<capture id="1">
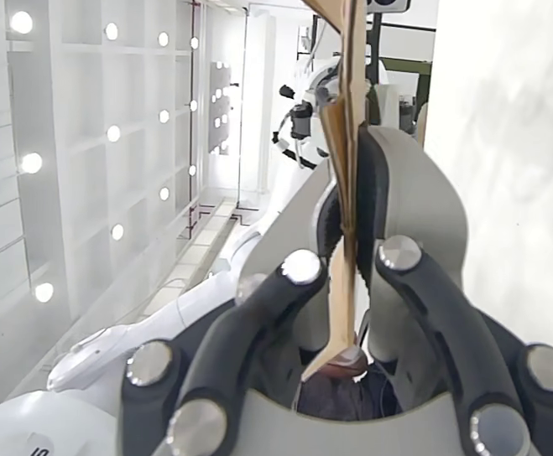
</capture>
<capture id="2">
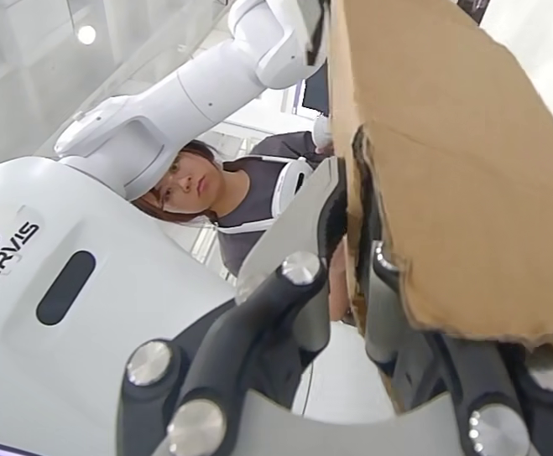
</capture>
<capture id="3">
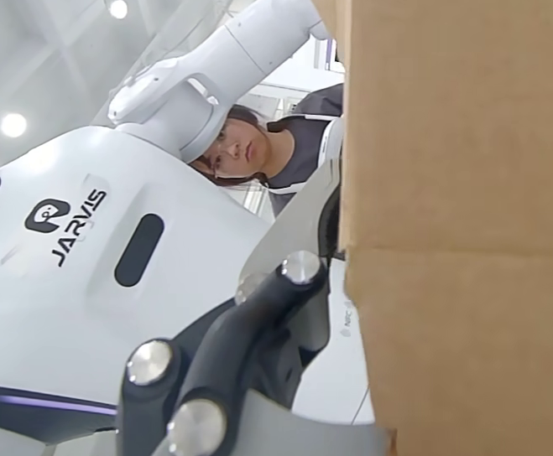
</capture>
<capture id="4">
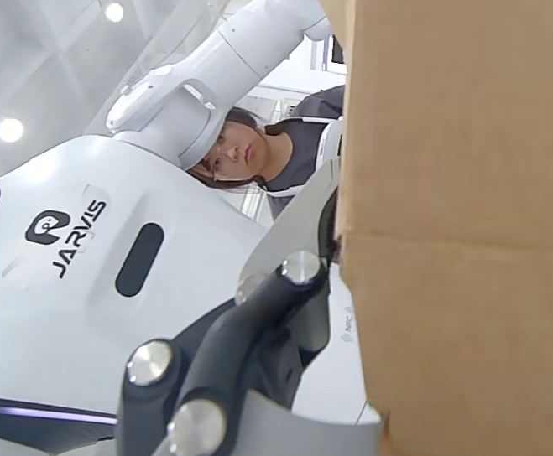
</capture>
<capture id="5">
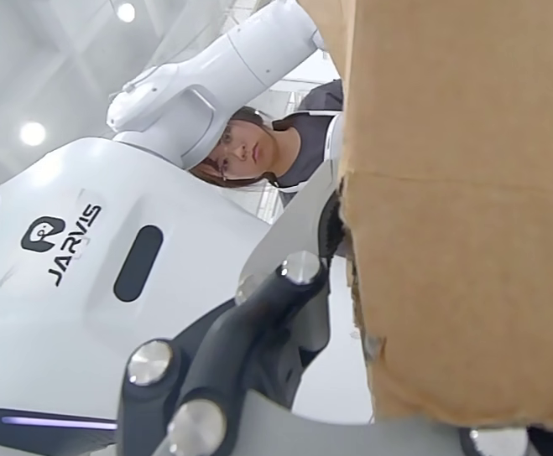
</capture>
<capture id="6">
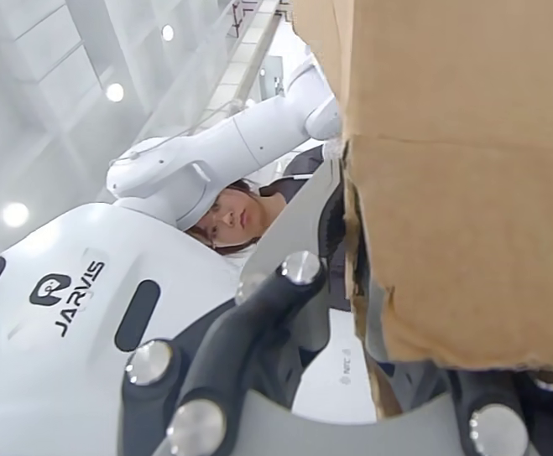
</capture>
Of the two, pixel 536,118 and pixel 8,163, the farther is pixel 8,163.
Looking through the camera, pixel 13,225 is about 4.66 m away.
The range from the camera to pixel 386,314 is 0.06 m.
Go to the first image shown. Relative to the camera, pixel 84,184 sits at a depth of 5.84 m.
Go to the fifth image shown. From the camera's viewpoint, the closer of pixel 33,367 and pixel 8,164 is pixel 33,367.
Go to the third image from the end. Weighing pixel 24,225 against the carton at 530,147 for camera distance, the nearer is the carton at 530,147.
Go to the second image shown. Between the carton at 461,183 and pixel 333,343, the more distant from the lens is pixel 333,343.
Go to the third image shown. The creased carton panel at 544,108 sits 0.06 m from the camera.
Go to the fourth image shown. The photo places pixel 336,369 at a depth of 0.44 m.
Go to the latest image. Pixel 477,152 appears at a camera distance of 0.07 m.
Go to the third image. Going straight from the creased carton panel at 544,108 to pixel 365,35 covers 0.04 m.
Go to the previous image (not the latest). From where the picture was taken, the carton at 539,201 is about 0.06 m away.
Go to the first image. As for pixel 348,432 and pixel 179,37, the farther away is pixel 179,37.
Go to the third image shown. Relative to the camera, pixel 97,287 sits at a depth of 0.37 m.
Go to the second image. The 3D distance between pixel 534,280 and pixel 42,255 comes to 0.40 m.
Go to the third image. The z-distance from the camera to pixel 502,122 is 0.06 m.
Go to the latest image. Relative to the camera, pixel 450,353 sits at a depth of 0.06 m.
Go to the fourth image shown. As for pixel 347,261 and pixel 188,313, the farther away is pixel 188,313.
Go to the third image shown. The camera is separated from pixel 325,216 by 0.10 m.
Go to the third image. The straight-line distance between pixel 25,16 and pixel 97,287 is 5.24 m.
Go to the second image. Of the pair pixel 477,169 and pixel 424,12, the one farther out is pixel 424,12.
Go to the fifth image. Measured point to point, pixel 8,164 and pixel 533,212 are 5.24 m apart.
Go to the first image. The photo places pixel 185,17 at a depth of 7.38 m.
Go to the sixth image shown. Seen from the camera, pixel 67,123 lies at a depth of 4.90 m.
